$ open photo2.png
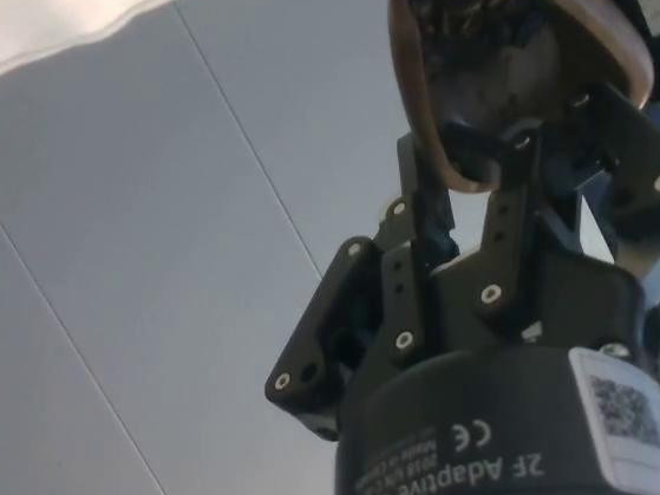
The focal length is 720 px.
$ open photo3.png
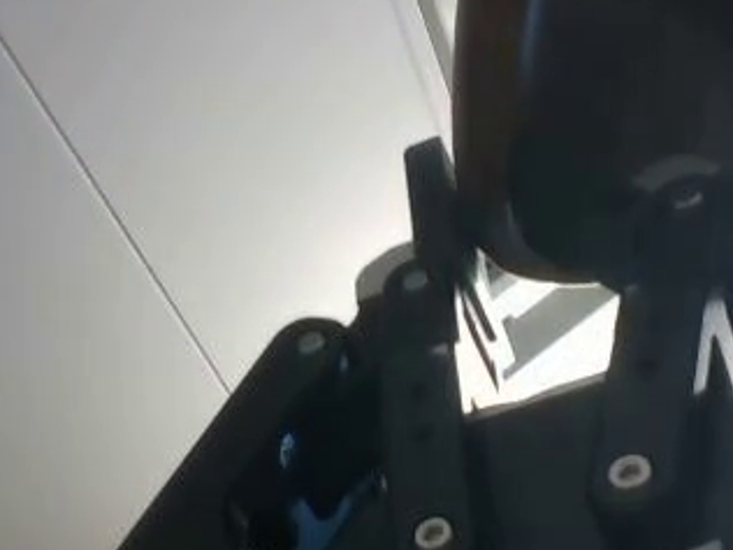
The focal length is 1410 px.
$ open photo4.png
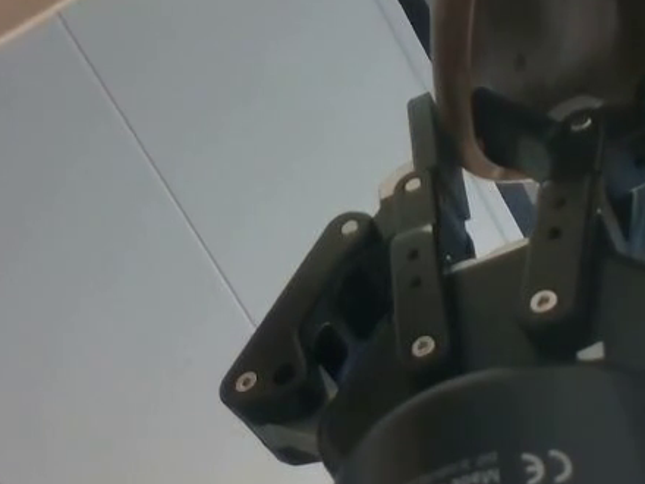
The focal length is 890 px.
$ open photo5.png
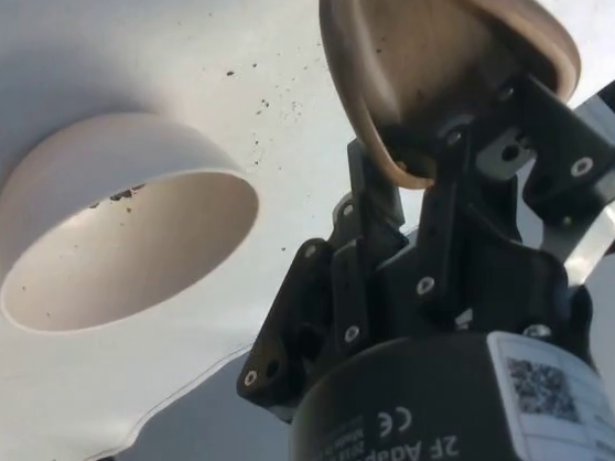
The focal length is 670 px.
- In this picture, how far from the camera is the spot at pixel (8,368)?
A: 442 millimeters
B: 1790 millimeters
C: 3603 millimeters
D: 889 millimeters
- A
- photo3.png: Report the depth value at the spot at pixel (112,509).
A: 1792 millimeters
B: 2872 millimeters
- A
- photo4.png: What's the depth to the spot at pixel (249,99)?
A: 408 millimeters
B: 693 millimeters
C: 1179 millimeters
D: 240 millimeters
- C
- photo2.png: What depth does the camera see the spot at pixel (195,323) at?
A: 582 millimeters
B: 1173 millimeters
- B
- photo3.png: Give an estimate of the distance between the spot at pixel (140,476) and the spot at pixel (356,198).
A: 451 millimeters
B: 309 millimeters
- A
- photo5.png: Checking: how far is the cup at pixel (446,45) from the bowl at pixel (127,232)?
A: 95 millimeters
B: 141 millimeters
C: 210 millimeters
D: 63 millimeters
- C
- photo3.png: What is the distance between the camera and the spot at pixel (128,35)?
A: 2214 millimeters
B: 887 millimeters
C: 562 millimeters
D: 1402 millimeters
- D
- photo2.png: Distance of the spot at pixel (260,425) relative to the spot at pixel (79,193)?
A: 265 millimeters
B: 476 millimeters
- B
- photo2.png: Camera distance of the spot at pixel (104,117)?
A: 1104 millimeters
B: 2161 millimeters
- A
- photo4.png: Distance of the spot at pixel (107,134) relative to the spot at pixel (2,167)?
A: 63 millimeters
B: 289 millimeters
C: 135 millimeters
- C
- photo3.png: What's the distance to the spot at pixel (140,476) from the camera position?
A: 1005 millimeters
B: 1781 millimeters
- B
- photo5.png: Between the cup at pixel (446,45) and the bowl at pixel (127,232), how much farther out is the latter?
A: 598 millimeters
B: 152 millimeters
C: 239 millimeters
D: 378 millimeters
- B
